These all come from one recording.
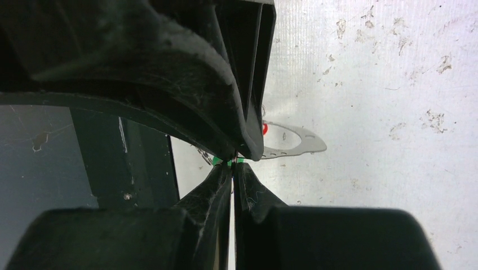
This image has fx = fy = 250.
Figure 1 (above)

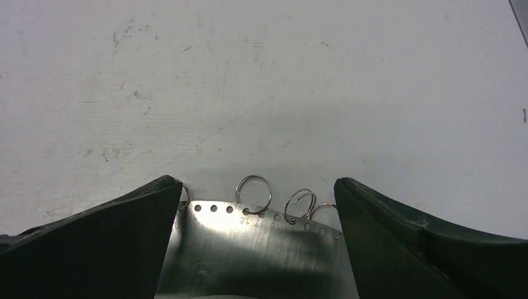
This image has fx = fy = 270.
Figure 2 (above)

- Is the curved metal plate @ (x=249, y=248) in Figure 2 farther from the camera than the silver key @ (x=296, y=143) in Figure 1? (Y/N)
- N.
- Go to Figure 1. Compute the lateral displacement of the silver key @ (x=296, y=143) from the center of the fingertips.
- Right 8.3cm.
